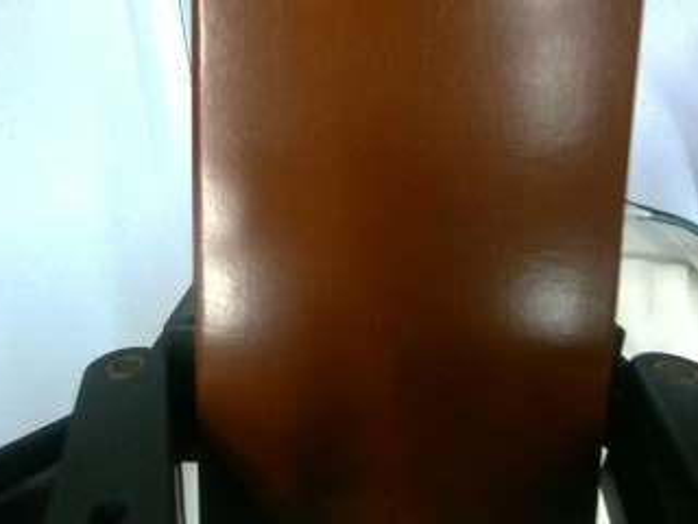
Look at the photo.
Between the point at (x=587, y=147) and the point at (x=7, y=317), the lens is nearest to the point at (x=587, y=147).
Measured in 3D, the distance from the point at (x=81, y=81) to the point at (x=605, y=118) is 0.250 m.
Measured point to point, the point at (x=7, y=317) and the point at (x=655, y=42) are 0.379 m apart.
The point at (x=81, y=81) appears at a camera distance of 0.233 m.
